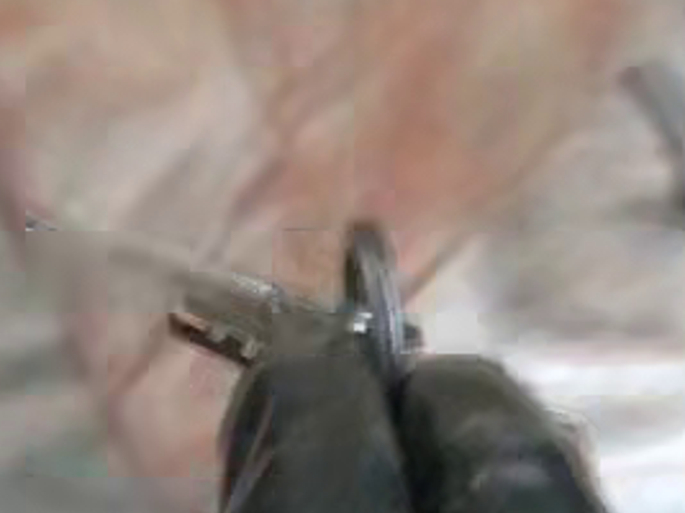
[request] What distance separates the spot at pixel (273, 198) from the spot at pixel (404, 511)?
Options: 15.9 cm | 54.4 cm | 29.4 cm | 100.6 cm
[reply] 54.4 cm
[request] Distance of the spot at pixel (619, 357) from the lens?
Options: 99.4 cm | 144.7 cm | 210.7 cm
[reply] 99.4 cm
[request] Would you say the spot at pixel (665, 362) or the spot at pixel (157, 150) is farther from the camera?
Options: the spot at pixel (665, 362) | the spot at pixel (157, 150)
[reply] the spot at pixel (665, 362)
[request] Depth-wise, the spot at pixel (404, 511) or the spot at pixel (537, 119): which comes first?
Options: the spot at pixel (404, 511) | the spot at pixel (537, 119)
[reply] the spot at pixel (404, 511)
